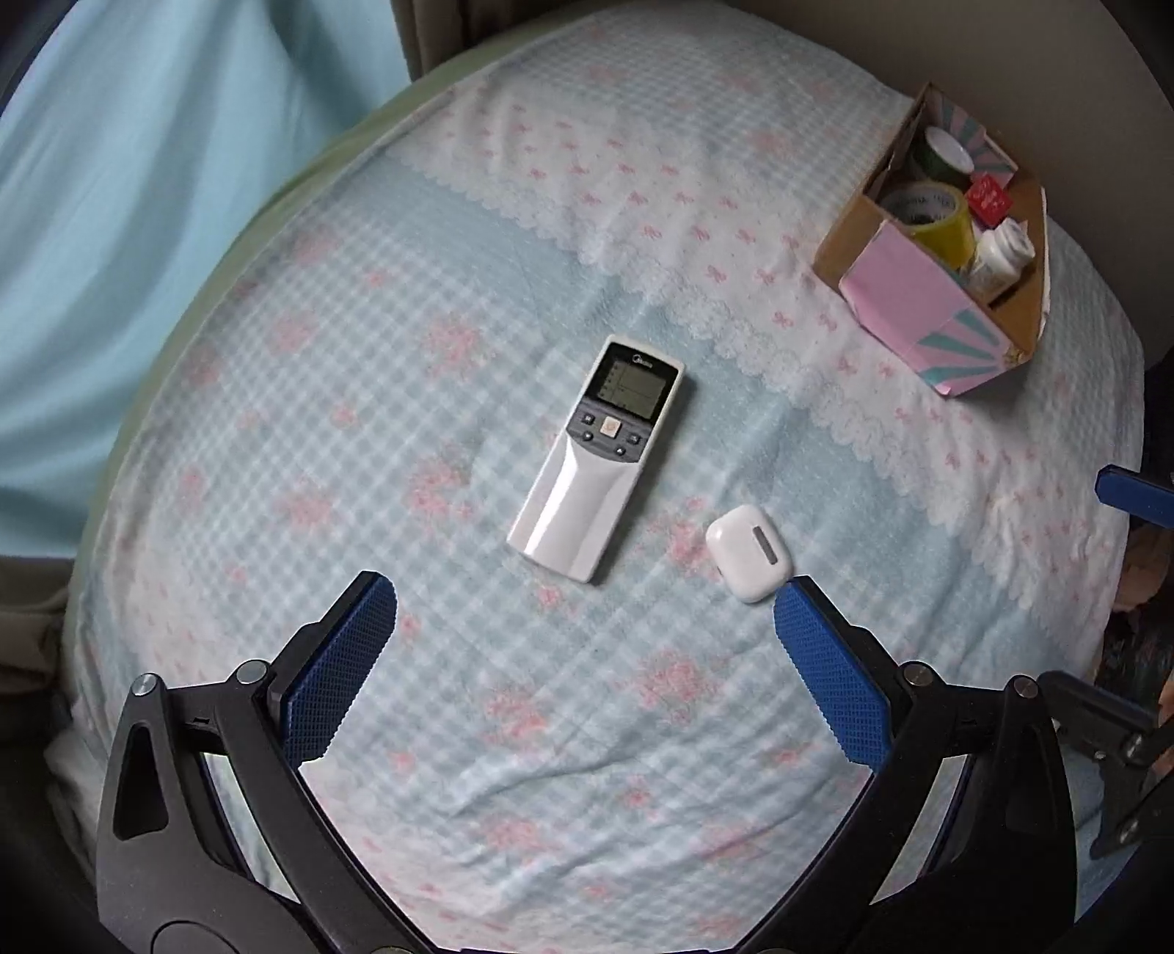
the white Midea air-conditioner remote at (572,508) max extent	154 millimetres.
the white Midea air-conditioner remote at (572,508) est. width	55 millimetres.
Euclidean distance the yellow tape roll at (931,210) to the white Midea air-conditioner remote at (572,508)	389 millimetres.
